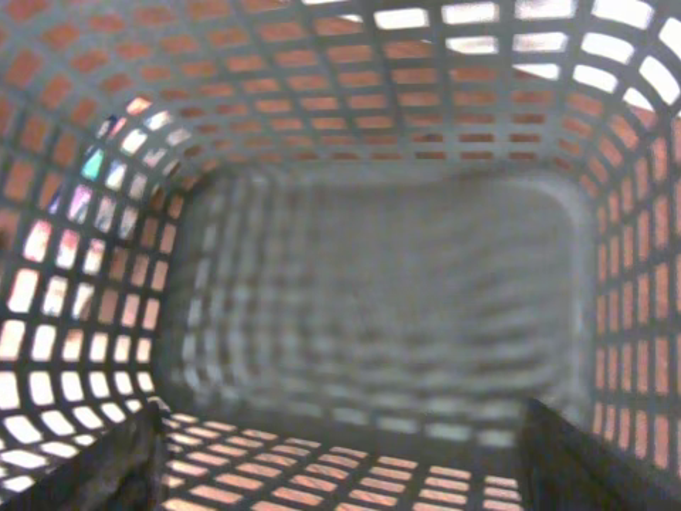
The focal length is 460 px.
Q: Camera-to-point at (234, 365) range?
A. 403 mm
B. 130 mm
C. 229 mm
D. 74 mm
A: A.
Q: Checking: how far is the point at (129, 75) from my camera right now?
A. 171 mm
B. 328 mm
A: B.
Q: Are the camera and the point at (380, 486) more than 500 mm apart?
A. Yes
B. No
A: B.
Q: What is the depth value of the point at (141, 131)?
A. 214 mm
B. 375 mm
A: B.
Q: Estimate how far from the lens the point at (196, 293) is.
A. 611 mm
B. 216 mm
C. 305 mm
D. 432 mm
A: D.
Q: Distance between the point at (141, 131) and the point at (380, 486) please
A. 102 mm
B. 320 mm
C. 181 mm
D. 58 mm
A: B.
